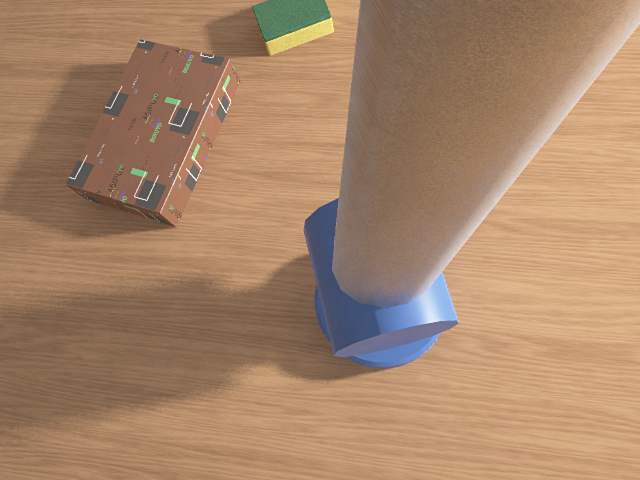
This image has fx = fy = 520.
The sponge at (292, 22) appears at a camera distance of sixty-seven centimetres.
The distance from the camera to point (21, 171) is seventy centimetres.
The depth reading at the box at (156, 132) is sixty-three centimetres.
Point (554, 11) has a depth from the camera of twelve centimetres.
